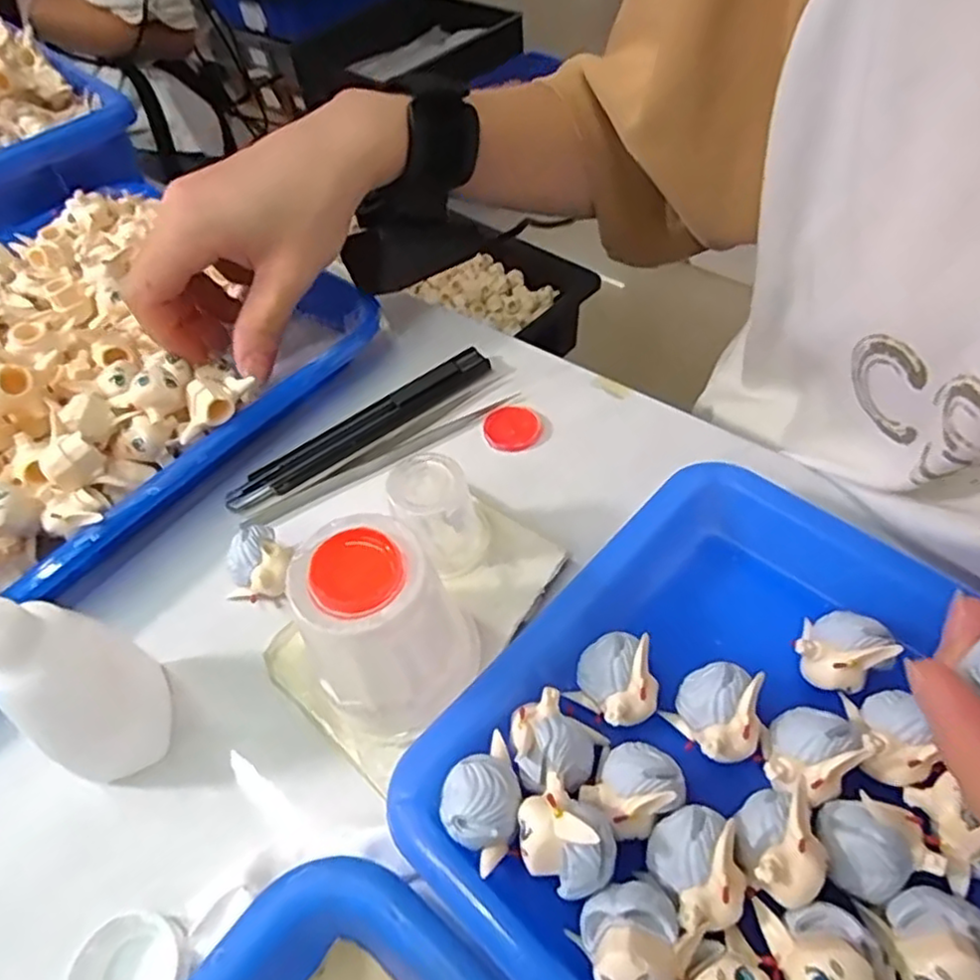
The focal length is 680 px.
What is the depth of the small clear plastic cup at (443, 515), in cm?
25.0
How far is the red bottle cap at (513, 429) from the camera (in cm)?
31.0
